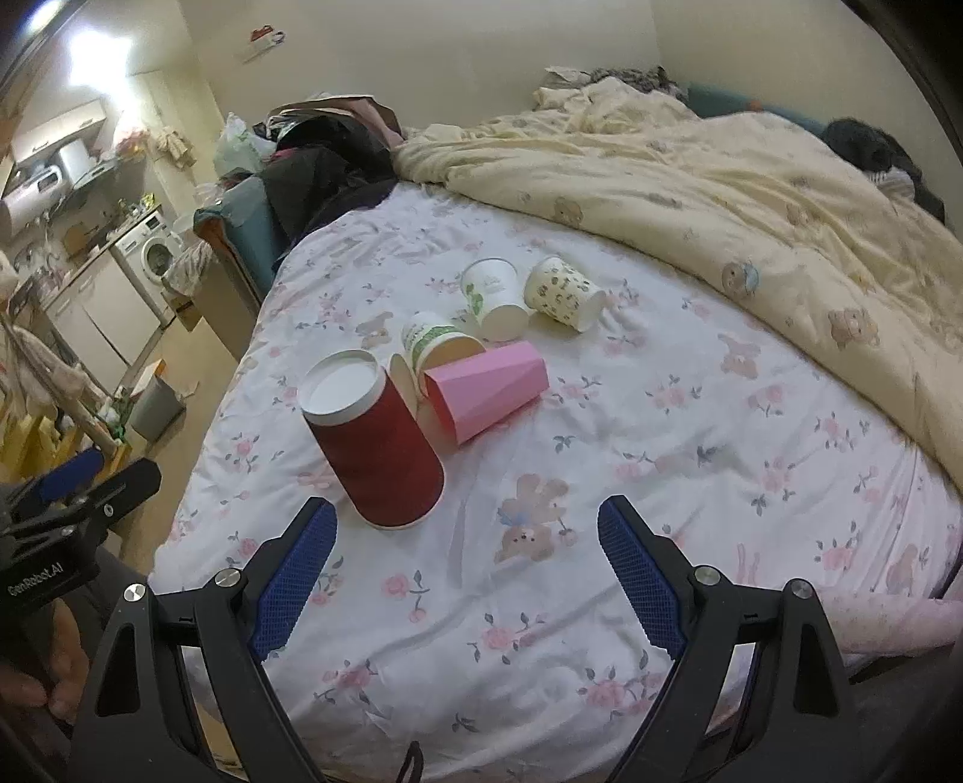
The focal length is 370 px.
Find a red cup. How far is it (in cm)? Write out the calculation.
Position in the image: (383, 461)
Edges: (330, 464), (411, 415)
Size in the image = √((411 − 330)² + (464 − 415)²) = 95 px
Actual size ≈ 6.5 cm
Depth = focal length × actual size ÷ size in the image = 370 × 6.5 ÷ 95 = 25.3 cm
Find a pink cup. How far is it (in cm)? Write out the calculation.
Position in the image: (473, 393)
Edges: (471, 356), (507, 414)
Size in the image = √((507 − 471)² + (414 − 356)²) = 68 px
Actual size ≈ 5.7 cm
Depth = focal length × actual size ÷ size in the image = 370 × 5.7 ÷ 68 = 31.0 cm
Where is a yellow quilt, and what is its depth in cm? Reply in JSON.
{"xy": [744, 202], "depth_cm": 39.8}
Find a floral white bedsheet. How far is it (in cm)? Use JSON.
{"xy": [483, 634], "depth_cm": 20.4}
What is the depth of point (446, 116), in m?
1.206
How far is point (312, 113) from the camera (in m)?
0.924
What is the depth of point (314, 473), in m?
0.330
